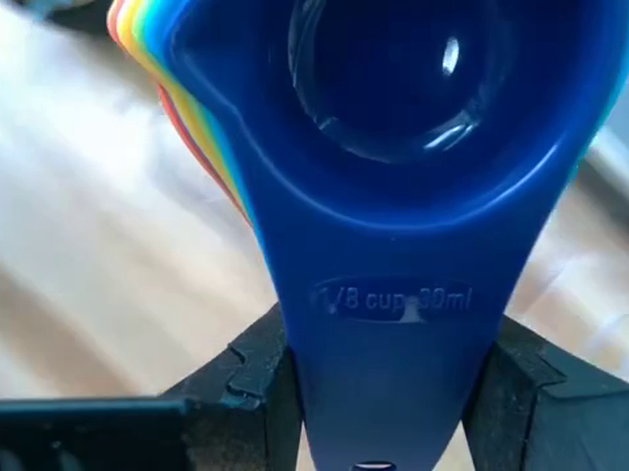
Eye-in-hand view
Estimate the real-world distance between the spot at (233, 357) and the spot at (473, 63). Measure in centimetres.
Roughly 5.8 centimetres in a straight line.
Is the spot at (96, 216) nearer than 40 centimetres to the camera or not? (yes/no)
Yes
What's the z-distance of the spot at (582, 203) from the camera, in centimetres?
It's 30.2 centimetres away.
Is the spot at (233, 357) less than 10 centimetres away from where the picture was taken? (yes/no)
Yes
Distance of the spot at (457, 213) from the lens, in centimetres?
It's about 6.1 centimetres away.
Distance of the spot at (63, 357) from the lens, in centimetres?
It's roughly 29.5 centimetres from the lens.
